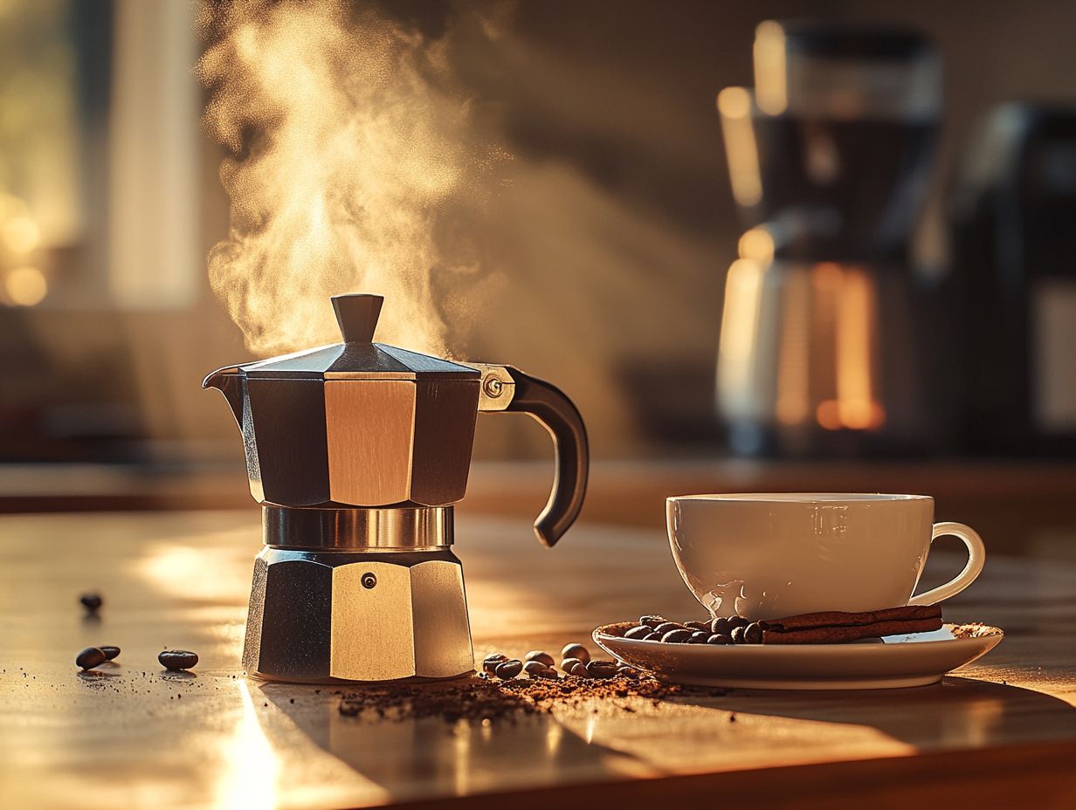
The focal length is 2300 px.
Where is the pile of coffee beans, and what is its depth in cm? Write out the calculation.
Pixel: (548, 667)
Opposite edges: (482, 665), (637, 671)
Span in the image = sqrt((637 - 482)^2 + (671 - 665)^2) = 155 px
Real span: about 5.9 cm
Distance from the camera = focal length * real span / span in the image = 2300 * 5.9 / 155 = 87.5 cm
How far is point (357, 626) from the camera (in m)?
0.867
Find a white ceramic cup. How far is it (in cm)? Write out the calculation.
Pixel: (810, 551)
Opposite edges: (672, 549), (984, 553)
Span in the image = sqrt((984 - 672)^2 + (553 - 549)^2) = 312 px
Real span: about 11.8 cm
Distance from the camera = focal length * real span / span in the image = 2300 * 11.8 / 312 = 87.0 cm
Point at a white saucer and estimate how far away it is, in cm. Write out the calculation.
Pixel: (807, 661)
Opposite edges: (610, 654), (1001, 638)
Span in the image = sqrt((1001 - 610)^2 + (654 - 638)^2) = 391 px
Real span: about 14.0 cm
Distance from the camera = focal length * real span / span in the image = 2300 * 14.0 / 391 = 82.4 cm
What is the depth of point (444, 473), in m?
0.895
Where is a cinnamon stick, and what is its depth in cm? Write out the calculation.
Pixel: (849, 626)
Opposite edges: (763, 633), (940, 618)
Span in the image = sqrt((940 - 763)^2 + (633 - 618)^2) = 178 px
Real span: about 6.5 cm
Distance from the camera = focal length * real span / span in the image = 2300 * 6.5 / 178 = 84.0 cm
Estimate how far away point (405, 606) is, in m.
0.875
